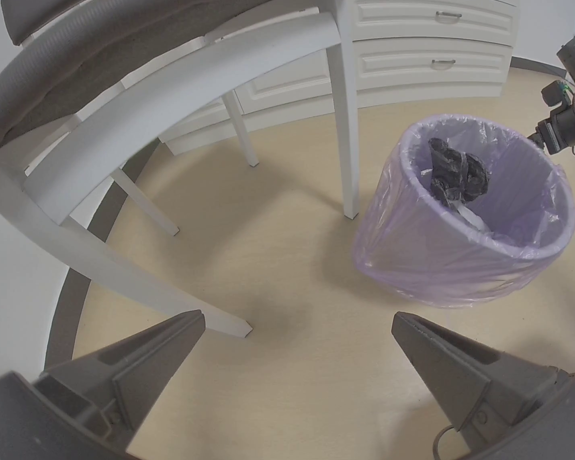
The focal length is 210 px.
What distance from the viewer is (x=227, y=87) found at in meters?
0.133

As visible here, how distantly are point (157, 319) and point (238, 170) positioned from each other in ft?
1.631

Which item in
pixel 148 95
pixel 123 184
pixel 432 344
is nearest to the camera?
pixel 432 344

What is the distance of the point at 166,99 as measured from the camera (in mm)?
110

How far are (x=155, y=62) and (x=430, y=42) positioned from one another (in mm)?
967

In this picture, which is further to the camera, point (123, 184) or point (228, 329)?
point (123, 184)

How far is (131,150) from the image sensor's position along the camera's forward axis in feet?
0.367

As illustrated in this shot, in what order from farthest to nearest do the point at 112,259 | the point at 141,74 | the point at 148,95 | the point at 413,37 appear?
1. the point at 141,74
2. the point at 413,37
3. the point at 112,259
4. the point at 148,95

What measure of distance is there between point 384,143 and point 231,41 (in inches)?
23.01

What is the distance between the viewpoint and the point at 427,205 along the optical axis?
0.525 feet

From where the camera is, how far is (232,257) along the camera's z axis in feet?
1.578

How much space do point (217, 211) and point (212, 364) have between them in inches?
15.31

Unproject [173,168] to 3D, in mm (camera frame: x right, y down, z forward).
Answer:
(-490, -256, 799)

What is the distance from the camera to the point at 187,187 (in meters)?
0.689

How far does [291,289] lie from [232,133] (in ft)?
2.261

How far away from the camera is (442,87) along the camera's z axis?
0.601 metres

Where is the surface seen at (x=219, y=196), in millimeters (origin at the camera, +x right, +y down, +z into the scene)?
(-208, -101, 613)

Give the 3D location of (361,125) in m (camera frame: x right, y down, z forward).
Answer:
(0.259, -0.364, 0.648)

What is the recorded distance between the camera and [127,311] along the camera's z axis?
1.521 ft

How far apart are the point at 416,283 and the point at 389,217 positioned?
7.9cm

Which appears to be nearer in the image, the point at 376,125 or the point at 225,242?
the point at 225,242

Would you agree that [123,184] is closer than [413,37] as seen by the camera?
Yes

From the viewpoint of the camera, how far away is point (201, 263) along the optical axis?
49.3 cm
